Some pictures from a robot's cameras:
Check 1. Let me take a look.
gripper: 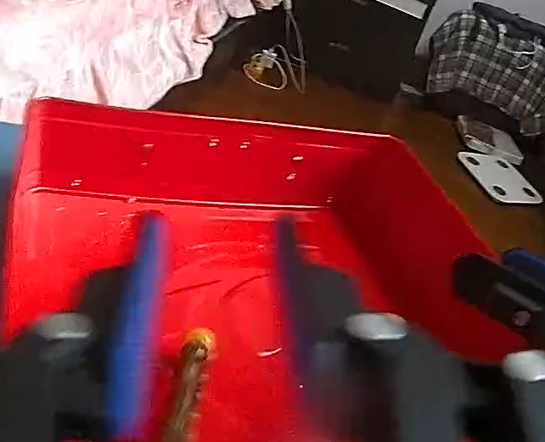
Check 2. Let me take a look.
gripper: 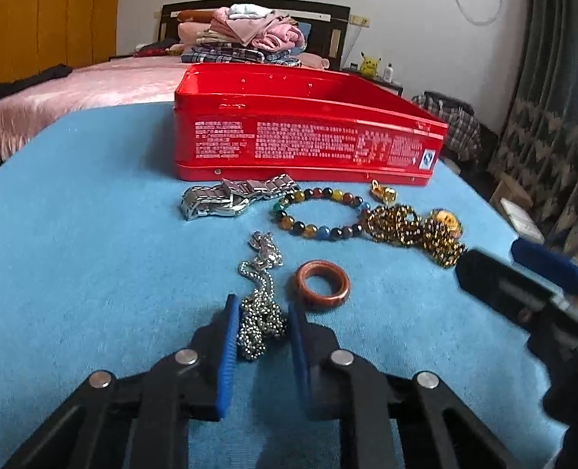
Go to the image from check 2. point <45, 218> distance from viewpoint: 15cm
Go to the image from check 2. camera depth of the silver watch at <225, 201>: 18cm
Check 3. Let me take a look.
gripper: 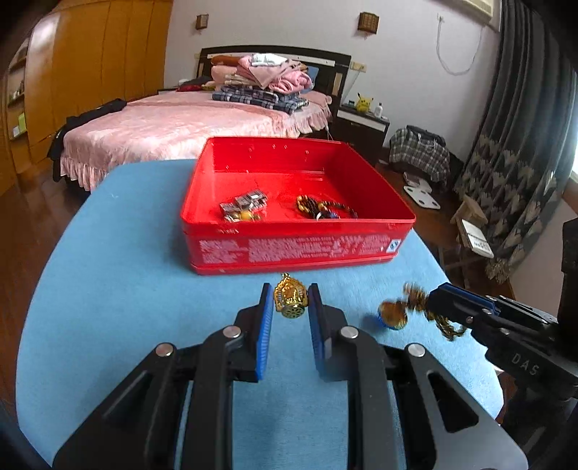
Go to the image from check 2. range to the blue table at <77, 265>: 12cm
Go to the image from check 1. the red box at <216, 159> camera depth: 32cm
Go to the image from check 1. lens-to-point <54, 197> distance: 30cm
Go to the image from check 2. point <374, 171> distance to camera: 23cm
